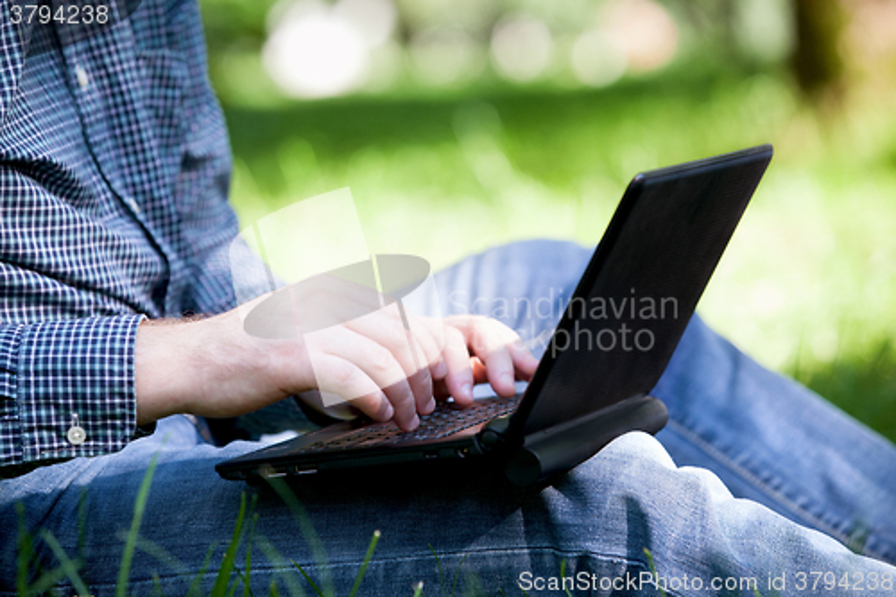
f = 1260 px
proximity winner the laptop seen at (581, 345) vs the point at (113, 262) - the laptop seen at (581, 345)
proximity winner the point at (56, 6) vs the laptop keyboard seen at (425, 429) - the laptop keyboard seen at (425, 429)
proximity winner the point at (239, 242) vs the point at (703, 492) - the point at (703, 492)
